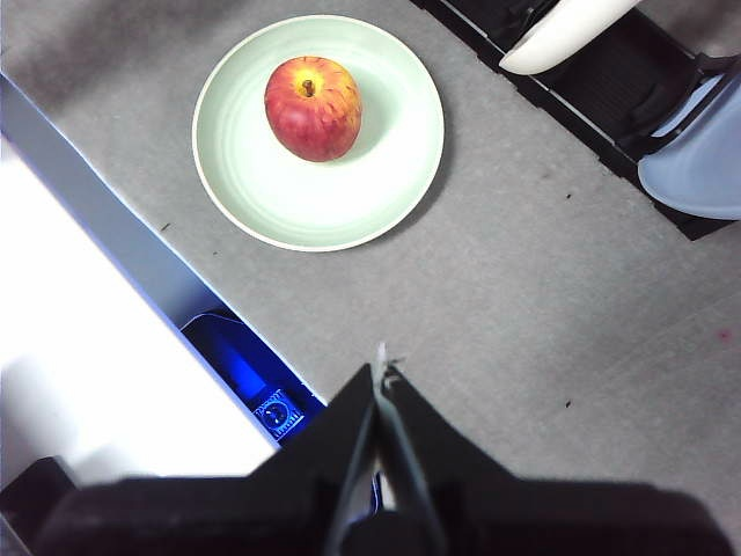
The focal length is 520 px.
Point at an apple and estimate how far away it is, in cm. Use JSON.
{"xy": [313, 95], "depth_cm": 37.9}
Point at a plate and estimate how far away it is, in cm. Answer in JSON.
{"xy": [294, 203], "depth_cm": 42.7}
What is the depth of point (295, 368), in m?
0.41
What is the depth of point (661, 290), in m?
0.41
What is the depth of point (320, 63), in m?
0.37
